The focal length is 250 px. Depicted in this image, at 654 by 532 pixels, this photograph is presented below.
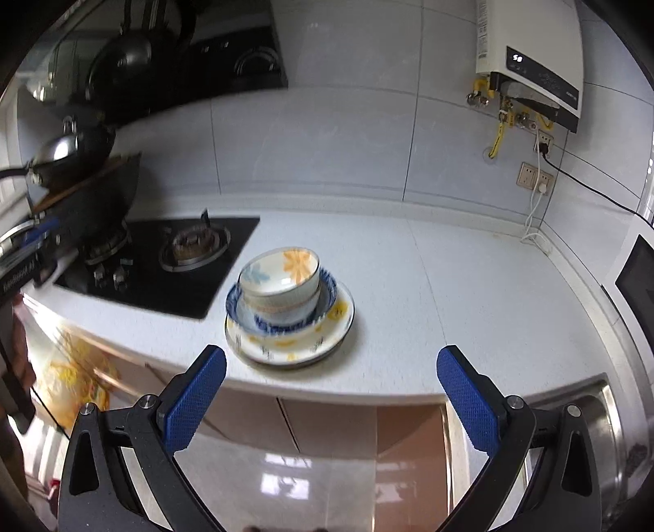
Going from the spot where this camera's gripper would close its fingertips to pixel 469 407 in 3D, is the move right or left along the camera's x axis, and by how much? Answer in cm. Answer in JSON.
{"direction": "right", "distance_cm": 5.1}

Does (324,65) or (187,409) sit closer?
(187,409)

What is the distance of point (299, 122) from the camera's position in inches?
23.45

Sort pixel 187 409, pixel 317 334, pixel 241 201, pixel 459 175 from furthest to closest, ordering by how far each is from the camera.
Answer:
pixel 241 201 → pixel 459 175 → pixel 317 334 → pixel 187 409

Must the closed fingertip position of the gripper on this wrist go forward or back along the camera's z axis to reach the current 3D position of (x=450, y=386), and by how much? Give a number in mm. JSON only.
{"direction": "back", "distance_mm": 37}

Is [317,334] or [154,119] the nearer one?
[317,334]

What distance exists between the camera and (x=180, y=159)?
2.174 feet

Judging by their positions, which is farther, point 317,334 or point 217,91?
point 217,91

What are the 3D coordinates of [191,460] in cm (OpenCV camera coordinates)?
(-60.9, 82.2, 76.9)

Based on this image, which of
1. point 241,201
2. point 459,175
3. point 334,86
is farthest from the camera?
point 241,201

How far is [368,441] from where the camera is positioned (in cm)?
59.1

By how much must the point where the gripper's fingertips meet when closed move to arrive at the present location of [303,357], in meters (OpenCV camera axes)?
(-0.034, 0.071, 0.194)

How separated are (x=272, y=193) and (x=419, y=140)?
467 millimetres

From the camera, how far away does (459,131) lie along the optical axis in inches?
21.97

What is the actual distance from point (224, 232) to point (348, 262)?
0.340m

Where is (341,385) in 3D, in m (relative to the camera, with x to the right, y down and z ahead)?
(0.019, 0.157, 0.339)

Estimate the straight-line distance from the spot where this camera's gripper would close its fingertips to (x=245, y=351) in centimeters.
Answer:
24.1

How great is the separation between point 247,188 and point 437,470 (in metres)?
0.876

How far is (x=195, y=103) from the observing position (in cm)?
54.4

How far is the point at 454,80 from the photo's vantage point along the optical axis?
45.9cm

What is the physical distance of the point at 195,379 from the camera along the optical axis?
80 millimetres

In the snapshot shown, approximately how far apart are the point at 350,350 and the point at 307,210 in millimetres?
495

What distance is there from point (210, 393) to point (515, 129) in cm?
89.9

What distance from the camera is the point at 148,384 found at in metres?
0.491

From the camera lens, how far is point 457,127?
552 millimetres

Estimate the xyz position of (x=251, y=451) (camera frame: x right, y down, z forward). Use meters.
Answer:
(-0.331, 0.756, 0.854)

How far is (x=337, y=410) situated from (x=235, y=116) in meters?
0.776
